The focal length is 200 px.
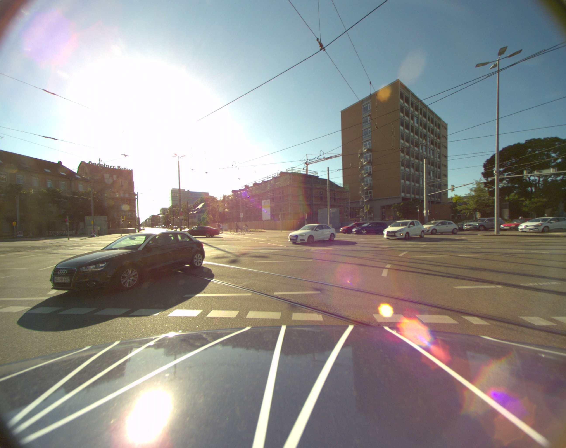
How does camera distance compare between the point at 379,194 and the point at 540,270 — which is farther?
the point at 379,194

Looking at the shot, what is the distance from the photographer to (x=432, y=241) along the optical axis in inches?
581

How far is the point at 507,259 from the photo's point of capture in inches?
321

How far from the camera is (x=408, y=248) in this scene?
11593 millimetres

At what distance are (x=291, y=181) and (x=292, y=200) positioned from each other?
4.28 m

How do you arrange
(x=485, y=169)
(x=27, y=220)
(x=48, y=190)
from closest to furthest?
(x=27, y=220), (x=48, y=190), (x=485, y=169)

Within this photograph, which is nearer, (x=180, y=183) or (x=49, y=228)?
(x=180, y=183)

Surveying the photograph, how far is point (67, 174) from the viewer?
54332 mm

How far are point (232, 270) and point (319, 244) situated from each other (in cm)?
884

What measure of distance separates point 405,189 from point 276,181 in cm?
3561

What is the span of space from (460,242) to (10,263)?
26399 mm

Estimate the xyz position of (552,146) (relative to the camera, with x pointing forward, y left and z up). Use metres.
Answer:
(44.91, -60.55, 17.96)

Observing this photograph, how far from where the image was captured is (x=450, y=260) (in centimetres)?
802

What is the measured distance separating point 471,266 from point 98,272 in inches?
433

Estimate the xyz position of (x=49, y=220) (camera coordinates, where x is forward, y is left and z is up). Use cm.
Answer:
(5022, 5930, 139)

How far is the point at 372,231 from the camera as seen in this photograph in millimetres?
23218

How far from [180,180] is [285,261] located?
34080 mm

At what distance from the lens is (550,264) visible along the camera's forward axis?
7.05 meters

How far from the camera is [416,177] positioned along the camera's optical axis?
5948 cm

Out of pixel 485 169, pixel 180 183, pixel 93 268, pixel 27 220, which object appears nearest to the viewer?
pixel 93 268

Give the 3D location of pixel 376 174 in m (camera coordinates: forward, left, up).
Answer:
(57.41, -26.60, 14.78)

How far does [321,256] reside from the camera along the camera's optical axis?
32.2 ft

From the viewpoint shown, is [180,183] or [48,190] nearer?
[180,183]
